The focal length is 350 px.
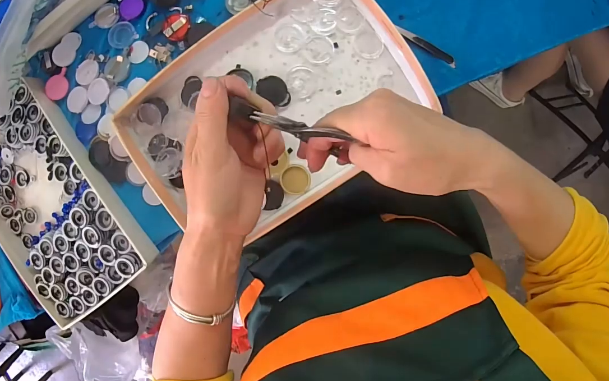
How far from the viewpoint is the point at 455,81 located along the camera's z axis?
1.154 feet

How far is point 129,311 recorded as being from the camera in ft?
1.77

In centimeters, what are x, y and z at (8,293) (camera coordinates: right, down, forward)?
(-47.1, 15.0, 38.1)

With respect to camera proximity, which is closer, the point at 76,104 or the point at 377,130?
the point at 377,130

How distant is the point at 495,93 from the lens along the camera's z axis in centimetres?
83.8

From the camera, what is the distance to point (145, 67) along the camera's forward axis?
1.109ft

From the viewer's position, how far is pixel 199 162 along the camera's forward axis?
0.22 metres

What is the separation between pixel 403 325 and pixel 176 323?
193 mm

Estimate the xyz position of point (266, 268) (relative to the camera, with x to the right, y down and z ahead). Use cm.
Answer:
(-5.1, 10.6, 46.0)

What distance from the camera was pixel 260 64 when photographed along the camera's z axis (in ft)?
1.13

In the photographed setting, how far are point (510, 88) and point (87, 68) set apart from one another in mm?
958

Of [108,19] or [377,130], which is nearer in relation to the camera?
[377,130]

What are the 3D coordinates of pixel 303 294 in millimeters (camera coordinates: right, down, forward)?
(0, 93, 301)

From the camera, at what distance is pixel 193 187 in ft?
0.72

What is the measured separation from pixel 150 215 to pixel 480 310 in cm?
34.6

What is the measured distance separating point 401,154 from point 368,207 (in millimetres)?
244

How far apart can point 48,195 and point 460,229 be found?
527 millimetres

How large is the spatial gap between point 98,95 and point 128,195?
0.12 m

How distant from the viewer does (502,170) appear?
0.21 meters

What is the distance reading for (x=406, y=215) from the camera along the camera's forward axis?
425mm
